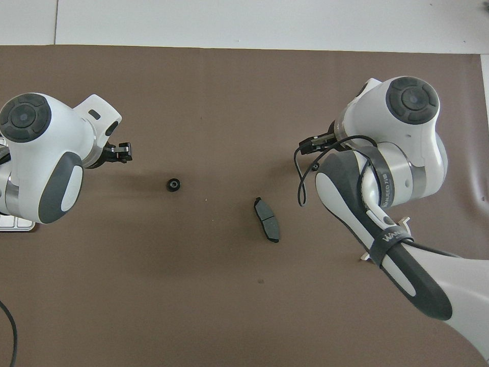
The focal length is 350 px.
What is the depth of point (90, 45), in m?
0.927
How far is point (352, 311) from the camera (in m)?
0.840
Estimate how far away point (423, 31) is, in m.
0.945
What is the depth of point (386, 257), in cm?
44.5
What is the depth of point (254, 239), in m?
0.861
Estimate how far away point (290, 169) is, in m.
0.885
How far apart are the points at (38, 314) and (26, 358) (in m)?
0.101
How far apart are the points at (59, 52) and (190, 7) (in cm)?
37.2
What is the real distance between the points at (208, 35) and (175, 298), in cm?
68.8
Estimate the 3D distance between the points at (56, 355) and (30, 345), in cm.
6.3
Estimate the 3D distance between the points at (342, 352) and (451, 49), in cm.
83.4
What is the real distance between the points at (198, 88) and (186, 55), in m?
0.097
